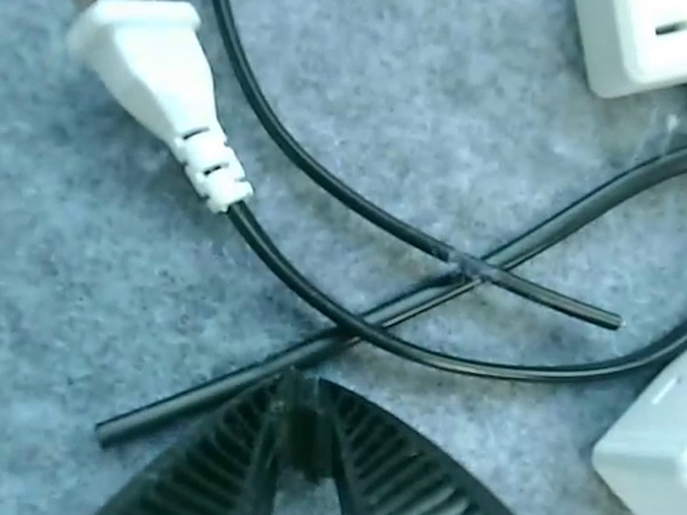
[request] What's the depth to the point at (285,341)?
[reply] 11.9 cm
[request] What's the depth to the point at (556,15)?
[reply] 13.3 cm
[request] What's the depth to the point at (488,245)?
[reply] 12.5 cm
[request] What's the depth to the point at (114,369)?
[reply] 11.6 cm
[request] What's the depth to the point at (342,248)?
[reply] 12.3 cm
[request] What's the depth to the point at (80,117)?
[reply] 12.1 cm
